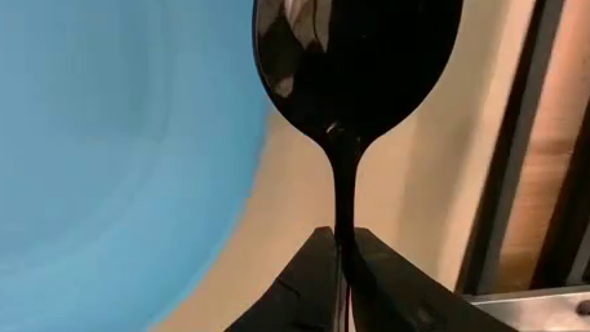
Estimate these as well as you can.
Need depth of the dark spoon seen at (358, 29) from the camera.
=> Somewhere near 0.096 metres.
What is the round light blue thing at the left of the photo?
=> It looks like a plate or shallow dish, only partly in view.
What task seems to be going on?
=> The gripper seems to be picking up or moving a dark spoon.
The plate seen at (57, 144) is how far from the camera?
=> Approximately 0.172 metres.
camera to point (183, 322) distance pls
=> Somewhere near 0.215 metres.
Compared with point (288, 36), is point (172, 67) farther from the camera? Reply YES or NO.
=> YES.
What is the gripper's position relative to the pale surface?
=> The gripper is above the pale surface.
